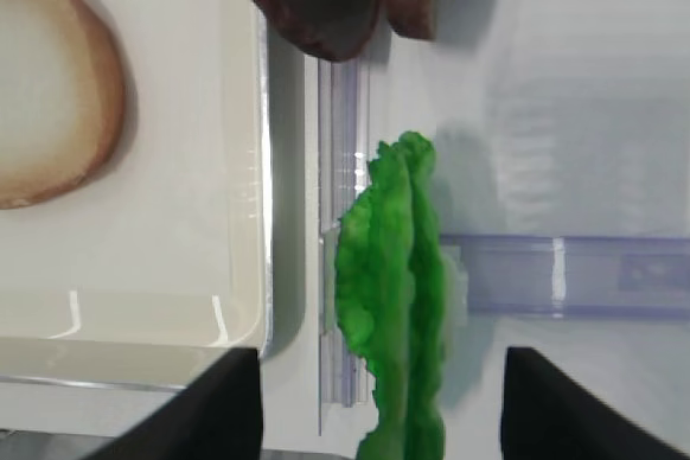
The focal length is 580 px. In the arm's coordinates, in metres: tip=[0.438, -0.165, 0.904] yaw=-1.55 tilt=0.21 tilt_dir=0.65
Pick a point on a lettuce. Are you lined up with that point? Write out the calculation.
Lettuce: pixel (397, 357)
Where the gripper would land: (381, 381)
Error right in the picture ≈ 0.003 m
Error up in the picture ≈ 0.005 m
Picture right, in the arm's axes = (cos(yaw), sin(yaw)) = (cos(-1.55), sin(-1.55)) = (0.021, -1.000)
Picture up, in the arm's axes = (-sin(yaw), cos(yaw)) = (1.000, 0.021)
Move = error right * picture right + error up * picture up = 0.003 * (0.021, -1.000) + 0.005 * (1.000, 0.021) = (0.005, -0.003) m
New position = tip + move = (0.438, -0.165) + (0.005, -0.003) = (0.443, -0.168) m
Length of the move = sqrt(0.005^2 + (-0.003)^2) = 0.006 m
Lined up (within 0.02 m)? 0.006 < 0.02, so yes
